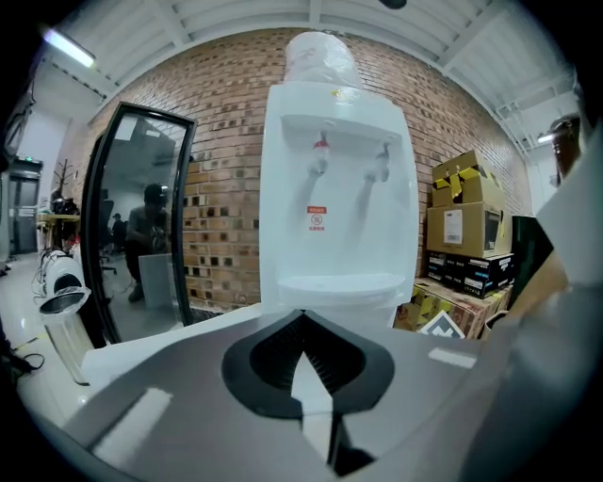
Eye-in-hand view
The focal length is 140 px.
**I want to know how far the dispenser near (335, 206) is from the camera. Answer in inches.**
9.6 inches

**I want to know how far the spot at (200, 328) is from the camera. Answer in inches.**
6.4 inches

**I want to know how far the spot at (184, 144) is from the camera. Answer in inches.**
16.8 inches

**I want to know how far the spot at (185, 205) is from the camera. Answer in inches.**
23.8 inches

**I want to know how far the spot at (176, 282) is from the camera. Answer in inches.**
17.9 inches

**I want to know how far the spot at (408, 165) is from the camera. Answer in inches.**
8.6 inches

